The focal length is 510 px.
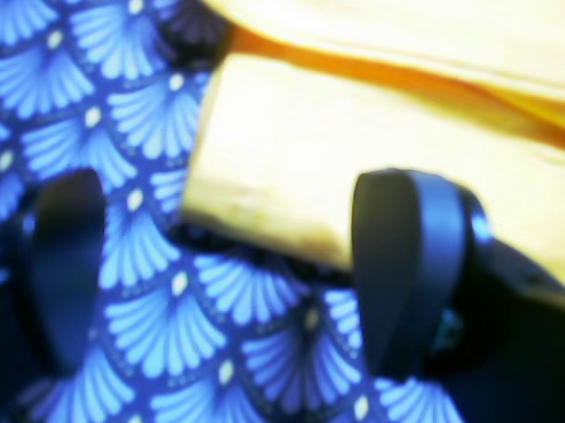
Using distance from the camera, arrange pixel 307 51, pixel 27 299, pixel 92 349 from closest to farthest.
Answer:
1. pixel 27 299
2. pixel 92 349
3. pixel 307 51

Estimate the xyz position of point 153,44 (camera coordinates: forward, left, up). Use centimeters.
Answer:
(15.6, 4.0, 5.1)

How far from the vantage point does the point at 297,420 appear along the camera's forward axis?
0.444 ft

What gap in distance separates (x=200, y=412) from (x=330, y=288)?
5.0 centimetres

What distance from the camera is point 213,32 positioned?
6.35 inches

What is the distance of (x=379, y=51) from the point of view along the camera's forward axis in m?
0.153

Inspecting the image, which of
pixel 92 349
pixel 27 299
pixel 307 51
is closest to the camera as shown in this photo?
pixel 27 299

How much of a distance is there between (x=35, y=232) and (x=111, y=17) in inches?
4.04

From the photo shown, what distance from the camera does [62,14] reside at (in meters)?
0.152

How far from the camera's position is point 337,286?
0.148 m

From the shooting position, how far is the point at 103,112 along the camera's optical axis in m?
0.148

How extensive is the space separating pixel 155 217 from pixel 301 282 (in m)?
0.046

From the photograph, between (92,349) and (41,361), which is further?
(92,349)

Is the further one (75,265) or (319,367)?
(319,367)

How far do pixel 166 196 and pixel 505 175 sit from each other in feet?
0.339

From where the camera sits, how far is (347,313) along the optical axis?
0.481 ft

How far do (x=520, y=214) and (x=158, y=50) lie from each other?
0.396 ft

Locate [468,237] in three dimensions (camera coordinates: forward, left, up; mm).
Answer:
(81, -28, -4)

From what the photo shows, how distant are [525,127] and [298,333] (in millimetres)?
97

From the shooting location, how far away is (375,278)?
0.095 metres

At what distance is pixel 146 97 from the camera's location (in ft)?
0.497

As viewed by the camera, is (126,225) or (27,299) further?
(126,225)

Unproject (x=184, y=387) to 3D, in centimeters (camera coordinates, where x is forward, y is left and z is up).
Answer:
(13.2, 2.7, -4.7)
